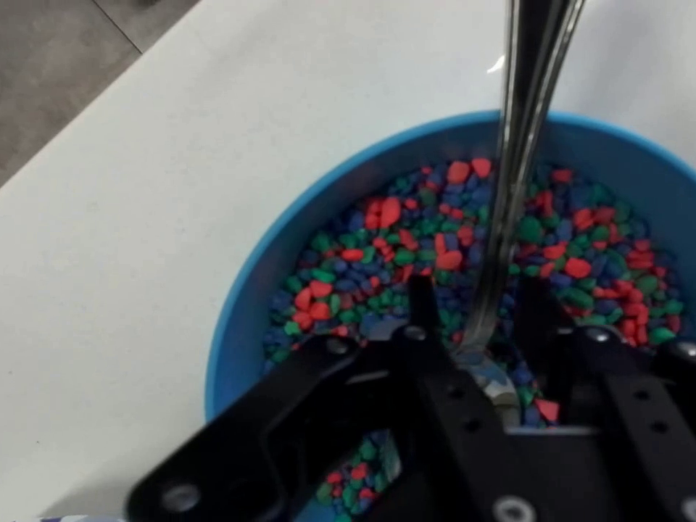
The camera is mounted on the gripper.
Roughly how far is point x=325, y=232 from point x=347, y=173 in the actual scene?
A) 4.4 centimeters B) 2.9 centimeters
B
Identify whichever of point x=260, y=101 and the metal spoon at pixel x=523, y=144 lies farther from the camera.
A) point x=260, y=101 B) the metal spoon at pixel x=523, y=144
A
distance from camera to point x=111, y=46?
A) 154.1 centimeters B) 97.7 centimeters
B
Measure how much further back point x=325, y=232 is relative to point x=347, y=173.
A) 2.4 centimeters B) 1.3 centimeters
A
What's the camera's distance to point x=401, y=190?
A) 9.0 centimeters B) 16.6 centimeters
B
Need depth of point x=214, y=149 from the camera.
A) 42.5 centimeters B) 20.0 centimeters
B
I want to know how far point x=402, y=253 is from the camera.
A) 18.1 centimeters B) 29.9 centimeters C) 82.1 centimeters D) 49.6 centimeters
A
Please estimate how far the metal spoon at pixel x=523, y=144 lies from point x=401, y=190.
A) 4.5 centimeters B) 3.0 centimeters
A
